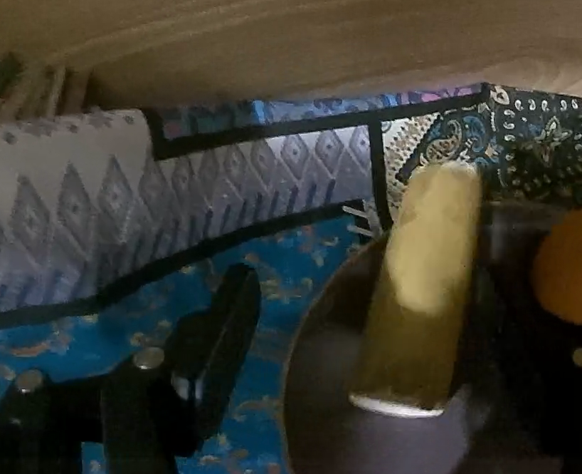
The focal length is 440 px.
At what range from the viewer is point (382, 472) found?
0.491 feet

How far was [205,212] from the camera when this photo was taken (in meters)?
0.187

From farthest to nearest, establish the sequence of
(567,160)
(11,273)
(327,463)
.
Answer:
(567,160) > (327,463) > (11,273)

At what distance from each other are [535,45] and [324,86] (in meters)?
0.130

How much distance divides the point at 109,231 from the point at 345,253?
0.121 m

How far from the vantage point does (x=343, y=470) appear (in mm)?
149

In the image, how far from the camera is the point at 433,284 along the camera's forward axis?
0.513ft

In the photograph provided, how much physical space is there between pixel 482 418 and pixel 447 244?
0.247 ft

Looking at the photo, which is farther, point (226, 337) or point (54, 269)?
point (54, 269)

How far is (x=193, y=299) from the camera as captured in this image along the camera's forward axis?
0.185 m

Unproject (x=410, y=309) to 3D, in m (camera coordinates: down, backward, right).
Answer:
(0.027, -0.154, 0.042)

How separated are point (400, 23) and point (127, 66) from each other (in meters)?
0.137

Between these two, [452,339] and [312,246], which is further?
[312,246]

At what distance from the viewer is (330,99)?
0.681ft

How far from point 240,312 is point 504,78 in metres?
0.215

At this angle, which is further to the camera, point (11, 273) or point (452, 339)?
point (452, 339)

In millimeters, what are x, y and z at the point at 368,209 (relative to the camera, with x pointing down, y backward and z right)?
(-15, -229, 41)

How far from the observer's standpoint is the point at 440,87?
221mm

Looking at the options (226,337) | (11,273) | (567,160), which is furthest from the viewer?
(567,160)

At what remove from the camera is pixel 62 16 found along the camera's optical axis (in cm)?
16.3

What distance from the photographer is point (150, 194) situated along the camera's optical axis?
6.15 inches

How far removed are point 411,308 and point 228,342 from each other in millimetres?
84

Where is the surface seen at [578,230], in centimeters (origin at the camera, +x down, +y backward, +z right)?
(0.1, -14.3, 10.9)
